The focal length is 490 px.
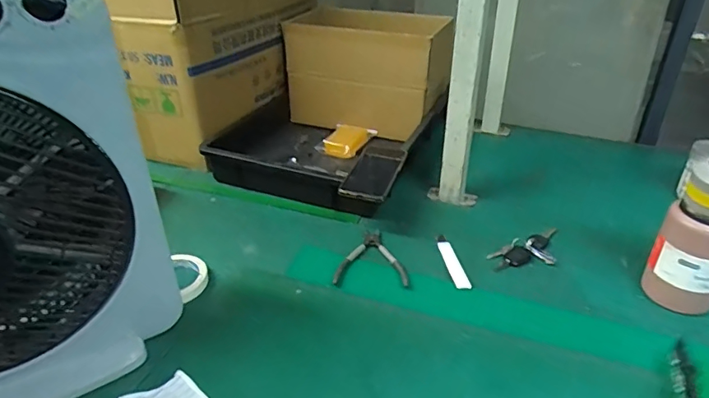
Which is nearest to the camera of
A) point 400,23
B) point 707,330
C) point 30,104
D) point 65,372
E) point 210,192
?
point 30,104

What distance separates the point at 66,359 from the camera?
0.533 meters

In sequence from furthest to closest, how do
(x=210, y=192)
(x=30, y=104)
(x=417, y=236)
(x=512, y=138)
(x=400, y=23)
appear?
(x=400, y=23) → (x=512, y=138) → (x=210, y=192) → (x=417, y=236) → (x=30, y=104)

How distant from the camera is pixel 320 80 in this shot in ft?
3.685

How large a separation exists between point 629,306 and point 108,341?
2.172ft

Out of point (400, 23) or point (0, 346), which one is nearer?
point (0, 346)

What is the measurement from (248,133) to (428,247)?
18.20 inches

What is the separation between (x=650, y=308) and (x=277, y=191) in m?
0.620

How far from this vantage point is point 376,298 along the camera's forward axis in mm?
658

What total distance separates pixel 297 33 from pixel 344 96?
0.581 feet

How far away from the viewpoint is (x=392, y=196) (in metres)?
0.913

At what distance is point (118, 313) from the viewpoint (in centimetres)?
55.4

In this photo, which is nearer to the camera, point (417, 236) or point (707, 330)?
point (707, 330)

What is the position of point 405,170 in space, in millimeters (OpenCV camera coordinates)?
(102, -57, 981)

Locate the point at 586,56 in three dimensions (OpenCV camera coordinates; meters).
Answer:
(0.738, -0.455, 1.552)

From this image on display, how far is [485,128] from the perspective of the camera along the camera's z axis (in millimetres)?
1117

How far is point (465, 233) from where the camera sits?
811 millimetres

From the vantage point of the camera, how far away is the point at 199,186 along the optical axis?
0.943 m

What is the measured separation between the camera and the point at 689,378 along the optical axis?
52.5cm

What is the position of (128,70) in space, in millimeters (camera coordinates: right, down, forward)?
(-407, -232, 879)

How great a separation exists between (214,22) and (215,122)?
19.0 centimetres

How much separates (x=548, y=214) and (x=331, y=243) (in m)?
0.399

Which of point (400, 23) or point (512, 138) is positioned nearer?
point (512, 138)
